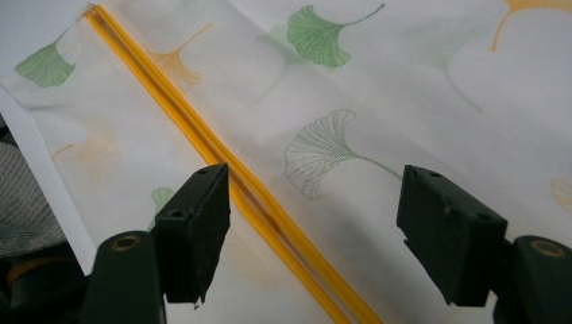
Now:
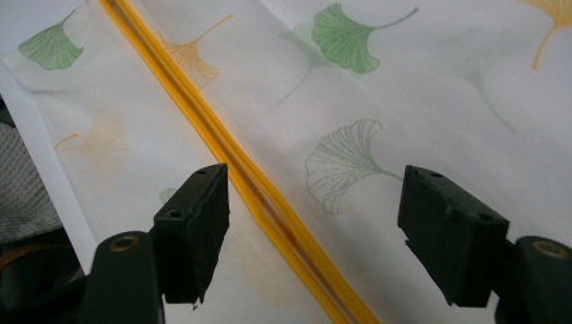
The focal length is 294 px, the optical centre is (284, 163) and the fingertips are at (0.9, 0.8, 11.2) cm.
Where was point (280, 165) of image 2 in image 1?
[261, 158]
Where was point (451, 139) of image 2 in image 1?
[420, 122]
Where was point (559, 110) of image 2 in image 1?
[518, 86]
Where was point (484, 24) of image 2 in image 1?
[447, 14]
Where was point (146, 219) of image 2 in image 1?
[140, 219]
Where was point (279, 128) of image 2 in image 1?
[259, 124]
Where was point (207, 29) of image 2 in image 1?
[189, 37]
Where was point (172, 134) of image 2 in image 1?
[160, 137]
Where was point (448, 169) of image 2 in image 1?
[420, 151]
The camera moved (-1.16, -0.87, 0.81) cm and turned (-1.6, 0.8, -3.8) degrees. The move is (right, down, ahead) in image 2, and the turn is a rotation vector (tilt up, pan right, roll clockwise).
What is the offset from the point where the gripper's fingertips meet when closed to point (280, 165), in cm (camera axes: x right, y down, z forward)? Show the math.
In image 1: (261, 158)
Lens distortion: small
With the camera's turn undone = (261, 158) rotated by (1.6, -0.8, 3.8) degrees = (257, 148)
Shift in x = 257 - 280 = -23 px
Pixels from centre = 257 - 284 = -27 px
Depth = (focal length * move right - pixels from centre * move ahead) / shift = (294 * (-1.16) - (-27) * 0.81) / (-23) = (-341.04 - (-21.87)) / (-23) = -319.17 / (-23) = 13.9 cm
Right of the camera = (x - centre x) * depth / focal length = (280 - 284) * 13.9 / 294 = -0.2 cm
Down from the camera = (y - centre y) * depth / focal length = (165 - 163) * 13.9 / 294 = 0.1 cm
Offset = (right, down, depth) - fingertips = (-0.2, 0.1, 13.9) - (0.9, 0.8, 11.2) = (-1.1, -0.7, 2.7) cm
Would closing now pinch that exact spot? no
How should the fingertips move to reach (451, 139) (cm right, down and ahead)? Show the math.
In image 1: (420, 122)
Lens distortion: small
With the camera's turn undone = (420, 122) rotated by (1.6, -0.8, 3.8) degrees = (418, 123)
Shift in x = 418 - 451 = -33 px
Pixels from centre = 418 - 284 = 134 px
Depth = (focal length * move right - pixels from centre * move ahead) / shift = (294 * (-1.16) - 134 * 0.81) / (-33) = (-341.04 - 108.54) / (-33) = -449.58 / (-33) = 13.6 cm
Right of the camera = (x - centre x) * depth / focal length = (451 - 284) * 13.6 / 294 = 7.7 cm
Down from the camera = (y - centre y) * depth / focal length = (139 - 163) * 13.6 / 294 = -1.1 cm
Offset = (right, down, depth) - fingertips = (7.7, -1.1, 13.6) - (0.9, 0.8, 11.2) = (6.8, -1.9, 2.4) cm
Would closing now pinch that exact spot? no
